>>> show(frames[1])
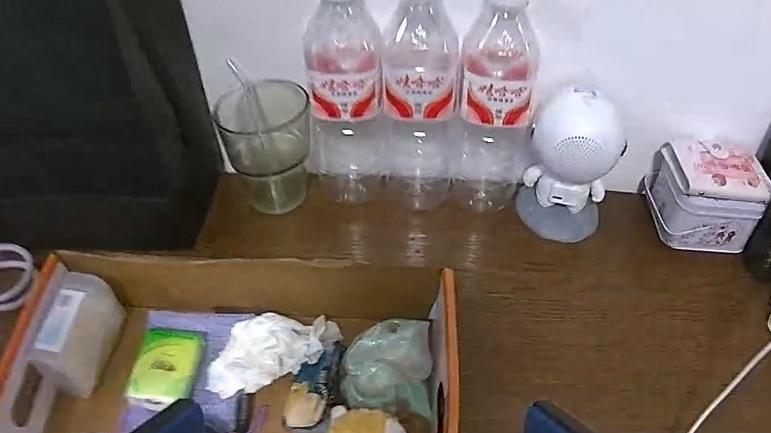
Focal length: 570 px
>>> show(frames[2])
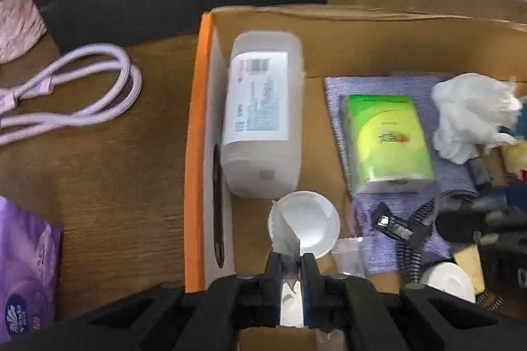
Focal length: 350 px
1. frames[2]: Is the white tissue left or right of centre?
right
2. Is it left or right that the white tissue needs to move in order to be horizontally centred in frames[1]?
right
